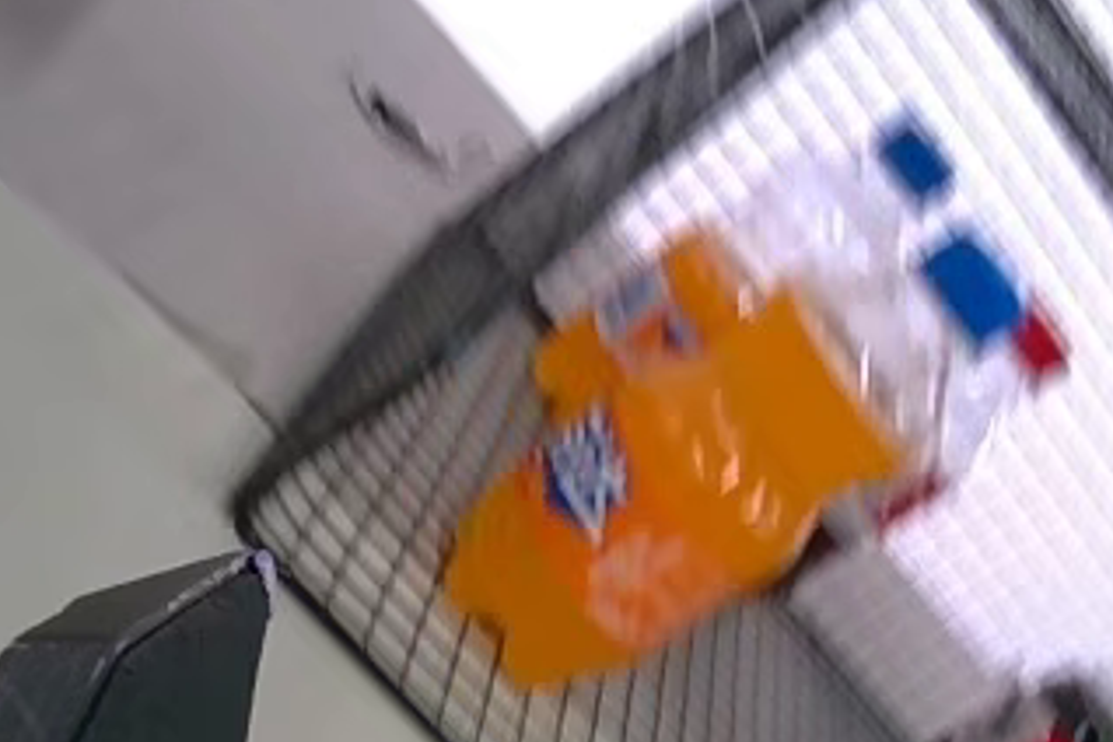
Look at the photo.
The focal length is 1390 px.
### What's the actual width across the orange bottle seen at [677, 495], in meters? No need to be exact.
Approximately 0.06 m.

### What is the longest measurement of the orange bottle seen at [677, 495], in meters? No need to be exact.
Approximately 0.11 m.

### Estimate depth: the orange bottle seen at [677, 495]. Answer in meters. No need to be exact.
Approximately 0.34 m.

